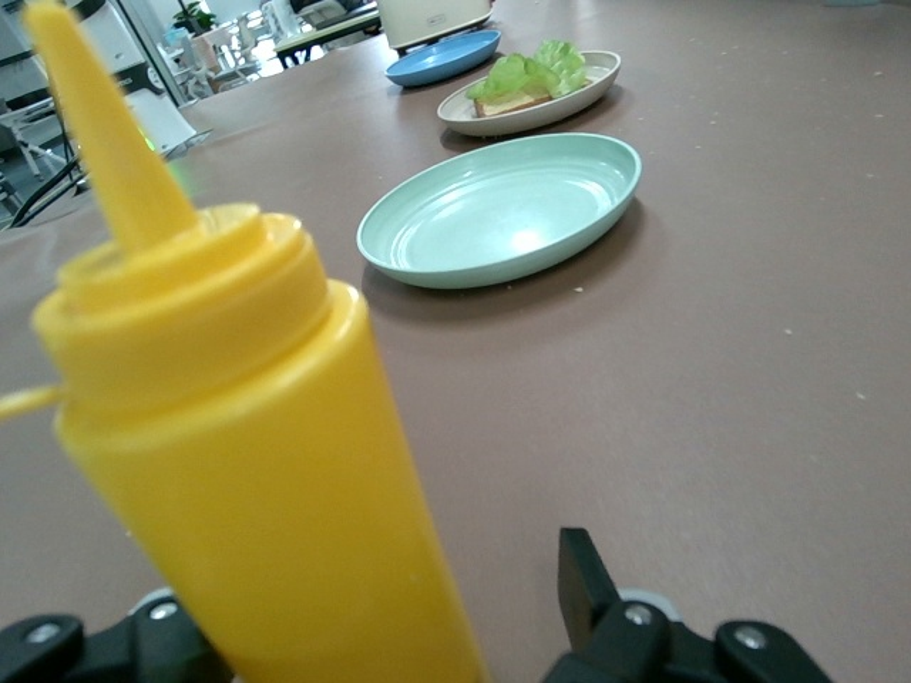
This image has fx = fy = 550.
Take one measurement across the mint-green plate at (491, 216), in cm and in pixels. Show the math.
True size ≈ 18.8 cm
Edge pixels: (364, 256), (639, 169)
Size in the image = √((639 - 364)² + (256 - 169)²) = 288 px
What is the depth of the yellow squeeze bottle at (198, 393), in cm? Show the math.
True size ≈ 4.4 cm
Edge pixels: (94, 485), (330, 280)
Size in the image = √((330 - 94)² + (485 - 280)²) = 313 px
Depth = focal length × true size / size in the image = 550 × 4.4 / 313 = 7.7 cm
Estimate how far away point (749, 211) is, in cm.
31.9
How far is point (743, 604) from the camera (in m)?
0.16
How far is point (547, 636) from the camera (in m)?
0.17
